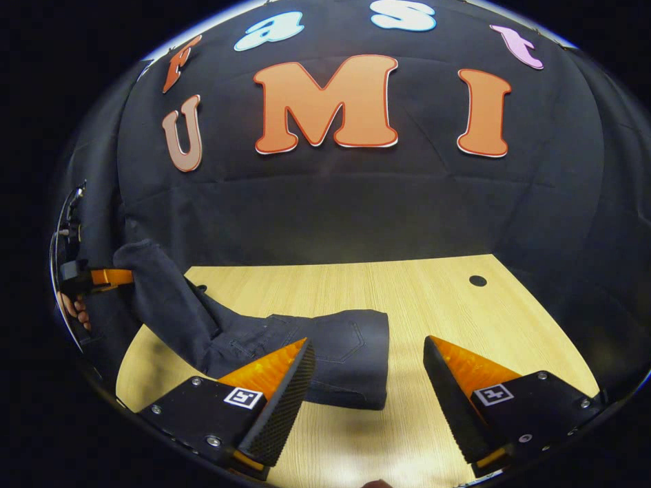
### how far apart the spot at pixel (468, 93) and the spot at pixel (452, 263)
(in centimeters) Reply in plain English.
The distance of the spot at pixel (468, 93) from the spot at pixel (452, 263) is about 60.1 centimeters.

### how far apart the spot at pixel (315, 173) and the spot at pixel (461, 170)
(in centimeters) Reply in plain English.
The distance of the spot at pixel (315, 173) from the spot at pixel (461, 170) is about 40.3 centimeters.

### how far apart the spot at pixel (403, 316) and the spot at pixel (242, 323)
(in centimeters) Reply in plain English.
The distance of the spot at pixel (403, 316) from the spot at pixel (242, 323) is about 39.7 centimeters.

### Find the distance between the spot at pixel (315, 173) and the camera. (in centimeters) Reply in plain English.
The distance from the camera to the spot at pixel (315, 173) is 56.3 centimeters.

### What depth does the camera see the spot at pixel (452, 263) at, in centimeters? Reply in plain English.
The z-distance from the camera to the spot at pixel (452, 263) is 62.9 centimeters.

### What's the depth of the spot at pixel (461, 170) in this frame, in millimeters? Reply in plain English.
From where the picture was taken, the spot at pixel (461, 170) is about 490 millimeters away.

